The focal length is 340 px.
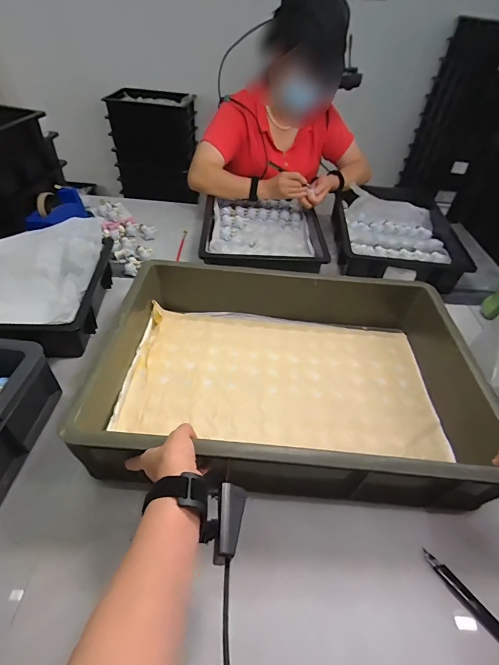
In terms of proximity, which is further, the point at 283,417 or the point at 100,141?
the point at 100,141

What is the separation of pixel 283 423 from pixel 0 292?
66.4 cm

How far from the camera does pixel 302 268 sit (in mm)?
761

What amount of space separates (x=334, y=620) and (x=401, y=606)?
89 millimetres

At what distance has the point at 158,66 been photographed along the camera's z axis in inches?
72.82

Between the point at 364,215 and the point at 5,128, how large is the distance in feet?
3.149

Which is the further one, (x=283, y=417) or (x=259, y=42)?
(x=259, y=42)

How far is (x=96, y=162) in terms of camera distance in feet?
7.374

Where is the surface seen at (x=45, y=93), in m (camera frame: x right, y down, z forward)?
(-1.192, -1.395, 1.992)

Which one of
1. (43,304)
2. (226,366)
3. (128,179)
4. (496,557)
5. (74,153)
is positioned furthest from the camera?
(74,153)

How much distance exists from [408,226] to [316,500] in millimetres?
861

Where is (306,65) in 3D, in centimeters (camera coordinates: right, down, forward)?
(14.7, -69.0, 88.0)

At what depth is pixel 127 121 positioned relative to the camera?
179.0cm

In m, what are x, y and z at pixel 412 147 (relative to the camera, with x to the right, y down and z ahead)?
(1.025, -1.169, 2.148)

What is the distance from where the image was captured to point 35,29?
178.5cm

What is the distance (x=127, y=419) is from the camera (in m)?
0.546

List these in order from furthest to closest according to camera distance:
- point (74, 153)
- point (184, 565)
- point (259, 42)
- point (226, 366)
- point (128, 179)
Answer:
1. point (74, 153)
2. point (128, 179)
3. point (259, 42)
4. point (226, 366)
5. point (184, 565)

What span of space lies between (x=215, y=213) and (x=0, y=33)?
1.945 m

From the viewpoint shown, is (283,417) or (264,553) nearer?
(264,553)

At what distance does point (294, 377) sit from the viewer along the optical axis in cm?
64.4

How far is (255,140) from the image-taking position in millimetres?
1016

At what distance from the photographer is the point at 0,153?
0.780 m

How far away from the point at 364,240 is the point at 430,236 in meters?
0.199
